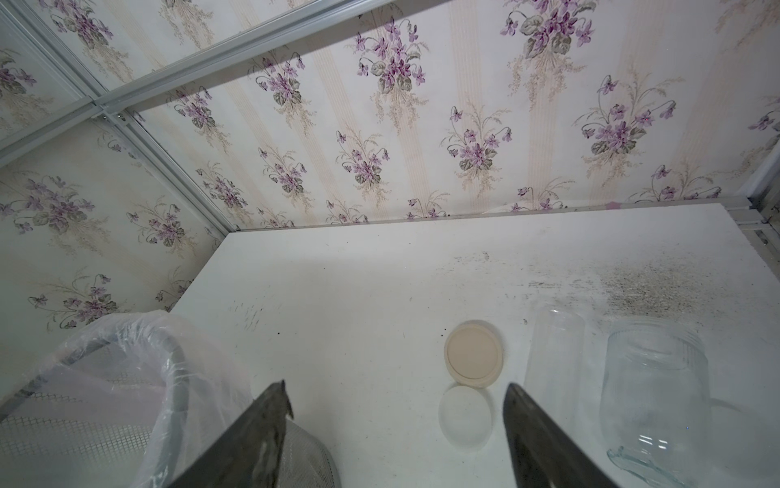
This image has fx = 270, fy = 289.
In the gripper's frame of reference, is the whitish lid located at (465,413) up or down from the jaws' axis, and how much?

Down: 257 millimetres.

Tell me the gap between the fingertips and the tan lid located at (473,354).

337 millimetres.

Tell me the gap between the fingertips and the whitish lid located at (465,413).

319 millimetres.

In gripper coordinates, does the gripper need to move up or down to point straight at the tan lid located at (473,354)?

Down.

